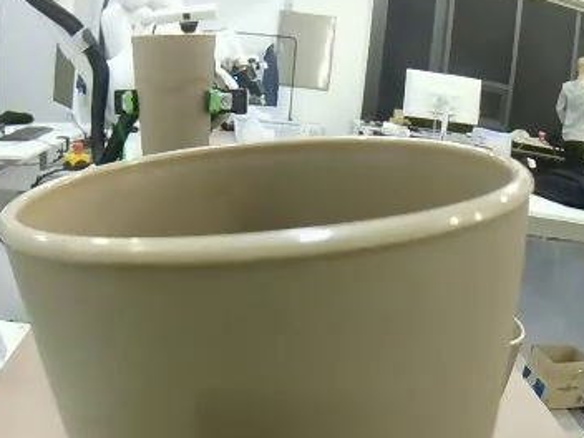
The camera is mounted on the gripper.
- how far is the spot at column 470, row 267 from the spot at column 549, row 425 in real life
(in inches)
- 23.6 inches.
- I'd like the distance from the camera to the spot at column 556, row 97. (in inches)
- 251.0 inches.
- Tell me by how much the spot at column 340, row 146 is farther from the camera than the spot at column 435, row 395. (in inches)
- 2.0 inches.
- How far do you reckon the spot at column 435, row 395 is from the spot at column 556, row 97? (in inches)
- 281.6 inches.
